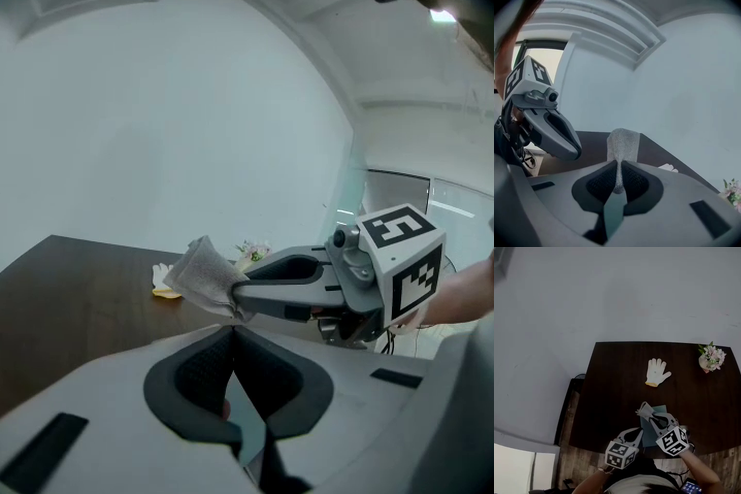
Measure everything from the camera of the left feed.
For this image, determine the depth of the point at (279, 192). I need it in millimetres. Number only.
1043
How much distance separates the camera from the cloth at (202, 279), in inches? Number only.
5.3
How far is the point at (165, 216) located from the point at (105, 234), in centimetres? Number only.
27.1
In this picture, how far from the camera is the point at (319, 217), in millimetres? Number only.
1479
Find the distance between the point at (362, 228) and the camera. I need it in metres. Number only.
0.135
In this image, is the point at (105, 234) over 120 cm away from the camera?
No.
